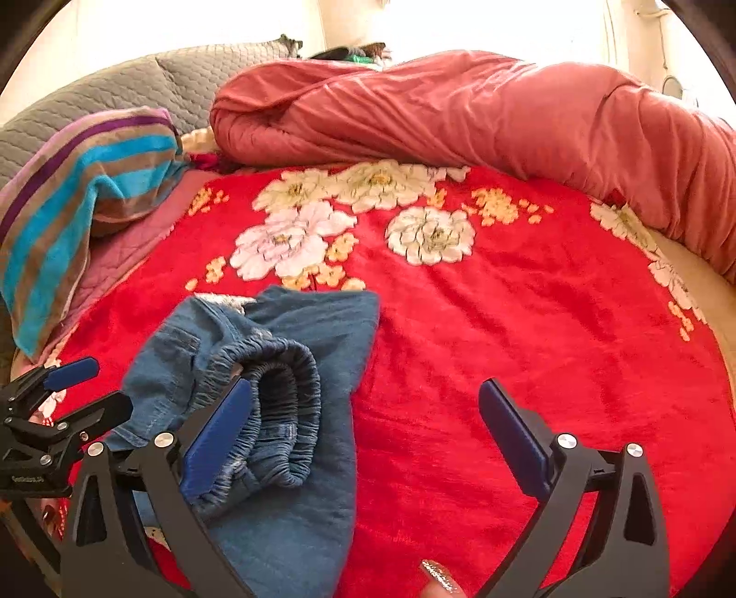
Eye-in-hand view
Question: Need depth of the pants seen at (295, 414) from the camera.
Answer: Close to 5.7 in.

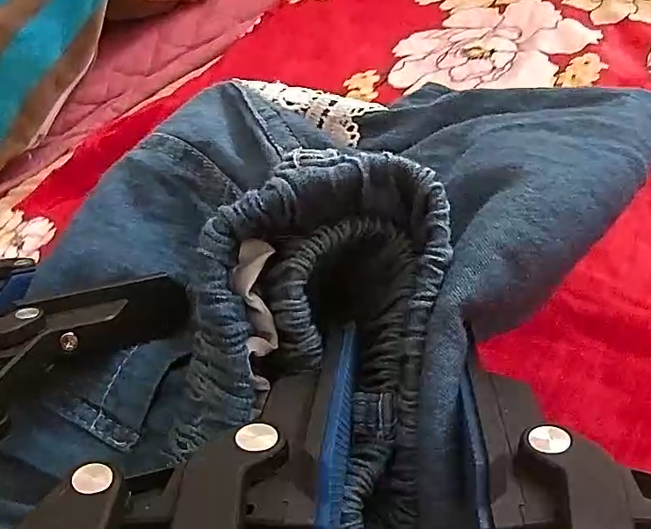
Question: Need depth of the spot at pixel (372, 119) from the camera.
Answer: Close to 6.7 in.

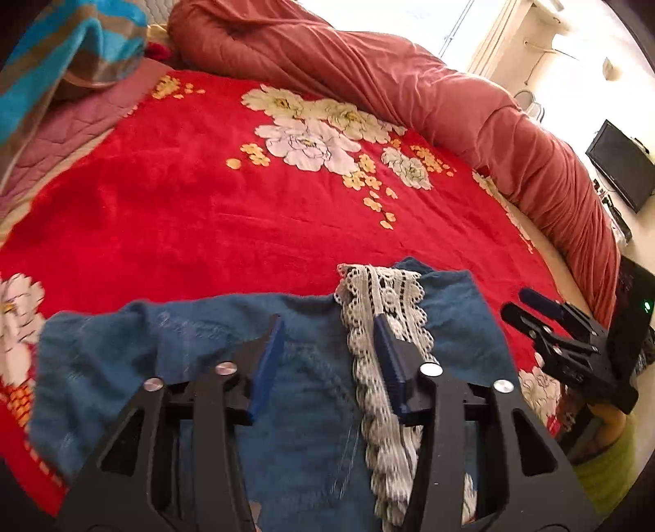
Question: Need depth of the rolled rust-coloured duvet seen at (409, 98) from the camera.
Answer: Close to 18.8 in.

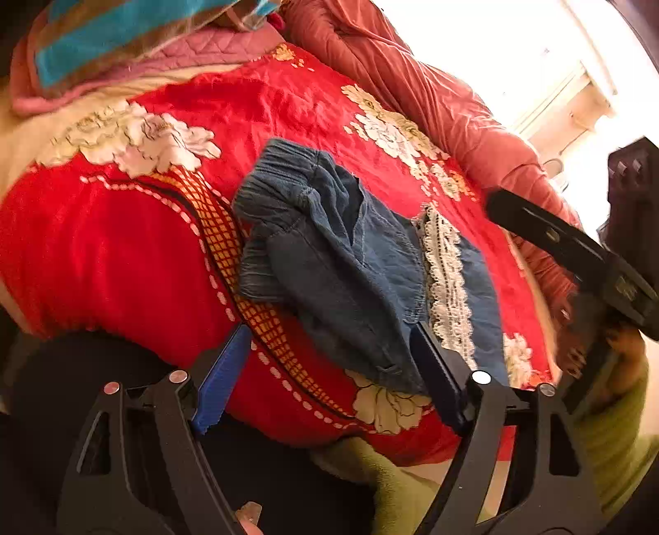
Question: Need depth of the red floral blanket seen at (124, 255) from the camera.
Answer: Close to 4.1 in.

